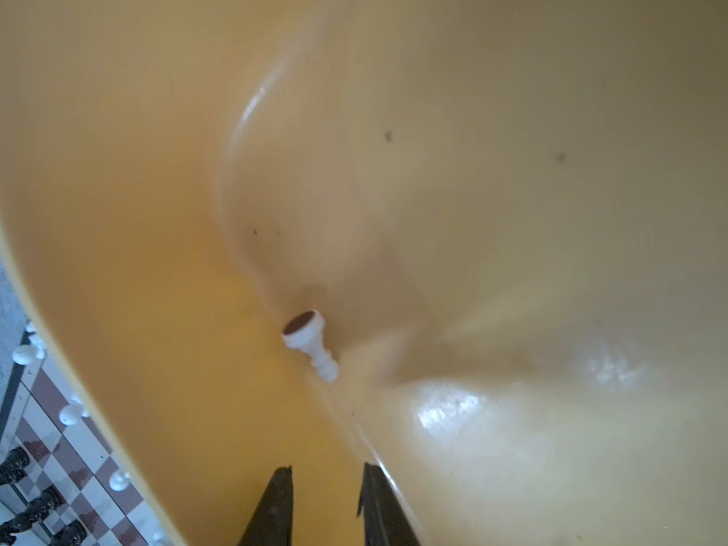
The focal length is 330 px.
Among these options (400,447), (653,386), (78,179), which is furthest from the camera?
(400,447)

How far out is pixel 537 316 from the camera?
100 millimetres

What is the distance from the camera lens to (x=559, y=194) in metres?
0.092

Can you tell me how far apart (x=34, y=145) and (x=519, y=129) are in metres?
0.113

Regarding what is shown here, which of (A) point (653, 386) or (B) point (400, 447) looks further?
(B) point (400, 447)

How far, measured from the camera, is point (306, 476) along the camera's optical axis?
101 mm

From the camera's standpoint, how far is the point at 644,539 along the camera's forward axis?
0.104 meters

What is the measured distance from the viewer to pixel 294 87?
105 mm

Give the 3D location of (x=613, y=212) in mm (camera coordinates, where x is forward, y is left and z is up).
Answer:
(89, -60, 13)

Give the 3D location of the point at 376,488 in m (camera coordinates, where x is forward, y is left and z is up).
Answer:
(0.078, -0.003, -0.051)

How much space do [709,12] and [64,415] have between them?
0.956ft

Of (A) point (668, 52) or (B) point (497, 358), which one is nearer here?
(A) point (668, 52)

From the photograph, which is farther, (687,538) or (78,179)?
(687,538)

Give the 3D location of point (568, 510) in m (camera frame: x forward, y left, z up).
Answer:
(0.110, -0.067, -0.073)

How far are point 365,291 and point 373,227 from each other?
21 millimetres

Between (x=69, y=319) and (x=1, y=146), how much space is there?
0.036 meters

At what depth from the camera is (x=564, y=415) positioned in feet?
0.340

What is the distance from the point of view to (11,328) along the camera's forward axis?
0.197 meters

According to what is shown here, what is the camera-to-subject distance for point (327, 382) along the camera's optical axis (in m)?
0.124

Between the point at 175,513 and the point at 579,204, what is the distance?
0.403ft

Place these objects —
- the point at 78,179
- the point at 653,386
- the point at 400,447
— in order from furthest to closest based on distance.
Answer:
the point at 400,447, the point at 653,386, the point at 78,179

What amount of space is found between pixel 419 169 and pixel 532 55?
34 millimetres

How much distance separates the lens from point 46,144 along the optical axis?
66 millimetres
